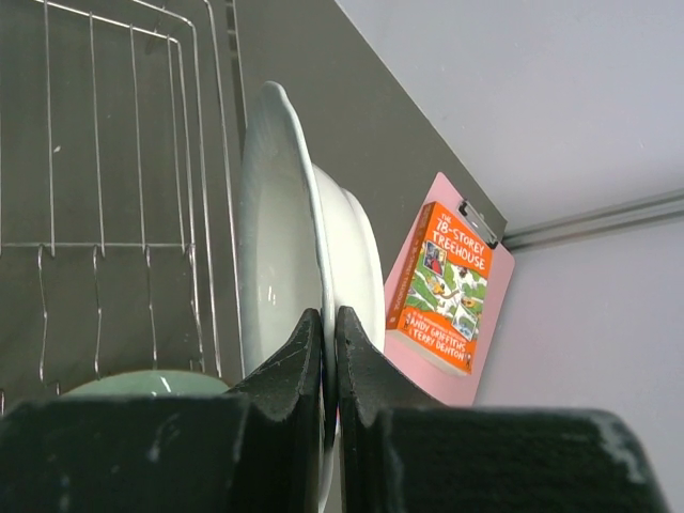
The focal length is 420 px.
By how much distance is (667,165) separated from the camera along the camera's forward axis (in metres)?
0.54

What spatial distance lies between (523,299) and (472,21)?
0.40 m

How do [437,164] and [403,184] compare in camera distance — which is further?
[437,164]

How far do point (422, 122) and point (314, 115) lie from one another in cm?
20.6

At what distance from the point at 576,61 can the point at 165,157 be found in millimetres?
478

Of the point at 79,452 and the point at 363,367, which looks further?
the point at 363,367

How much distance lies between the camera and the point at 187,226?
38.1cm

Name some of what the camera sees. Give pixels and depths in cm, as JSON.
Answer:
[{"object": "pale grey-white plate", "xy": [280, 268], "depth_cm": 24.7}, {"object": "dish rack", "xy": [129, 246], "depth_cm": 34.8}]

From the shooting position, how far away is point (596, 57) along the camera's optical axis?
1.580 ft

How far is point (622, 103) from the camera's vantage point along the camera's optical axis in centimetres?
50.8

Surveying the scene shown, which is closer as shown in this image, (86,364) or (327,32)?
(86,364)

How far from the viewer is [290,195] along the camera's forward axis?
0.23 metres

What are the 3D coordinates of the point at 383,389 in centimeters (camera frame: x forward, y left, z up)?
(8.0, -0.8, -2.5)

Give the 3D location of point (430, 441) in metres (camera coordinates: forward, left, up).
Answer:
(0.033, -0.007, -0.014)

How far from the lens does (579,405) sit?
19.22 inches

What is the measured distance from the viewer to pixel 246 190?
25.3cm

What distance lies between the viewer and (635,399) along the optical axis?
1.482ft

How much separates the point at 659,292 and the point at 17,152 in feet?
2.22
